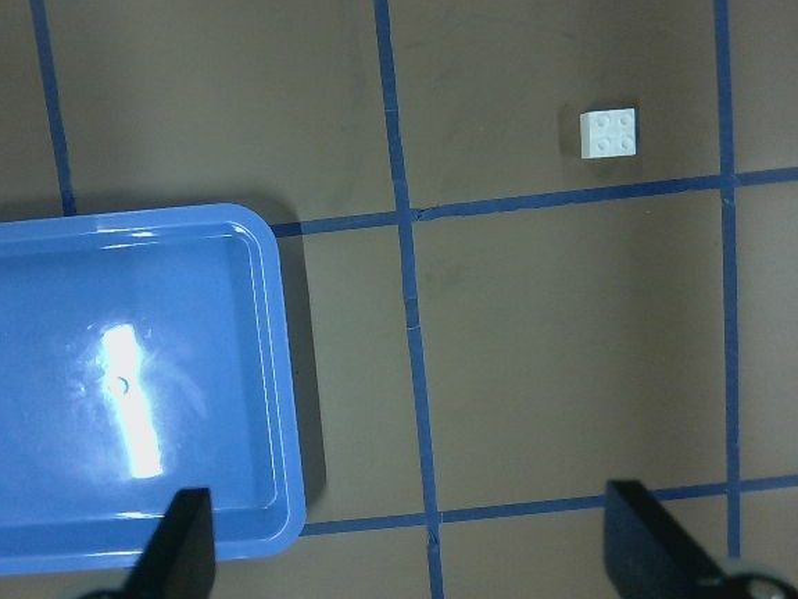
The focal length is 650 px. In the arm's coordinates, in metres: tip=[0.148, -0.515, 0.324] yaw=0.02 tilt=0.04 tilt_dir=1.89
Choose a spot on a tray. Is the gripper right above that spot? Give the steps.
Tray: at (99, 356)
Where the gripper would land: (379, 310)
Error right in the image ≈ -0.215 m
Error up in the image ≈ -0.031 m
Image right, in the arm's axes = (cos(yaw), sin(yaw)) = (cos(0.02), sin(0.02)) = (1.000, 0.020)
Image up, in the arm's axes = (-sin(yaw), cos(yaw)) = (-0.020, 1.000)
Move = error right × image right + error up × image up = -0.215 × (1.000, 0.020) + (-0.031) × (-0.020, 1.000) = (-0.214, -0.035) m
New position = tip + move = (0.148, -0.515) + (-0.214, -0.035) = (-0.066, -0.550) m
Length of the move = √((-0.214)² + (-0.035)²) = 0.217 m
Lined up (within 0.02 m)? 0.217 ≥ 0.02, so no
